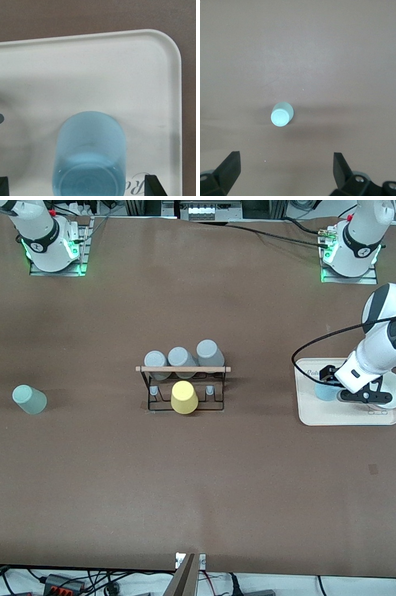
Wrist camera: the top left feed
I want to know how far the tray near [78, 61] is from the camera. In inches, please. 9.2
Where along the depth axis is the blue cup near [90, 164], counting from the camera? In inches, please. 6.4
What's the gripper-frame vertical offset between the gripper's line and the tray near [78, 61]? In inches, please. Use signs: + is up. +3.5
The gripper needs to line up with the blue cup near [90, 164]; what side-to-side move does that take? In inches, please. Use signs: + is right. +0.4
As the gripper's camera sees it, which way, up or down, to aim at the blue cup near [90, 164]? up
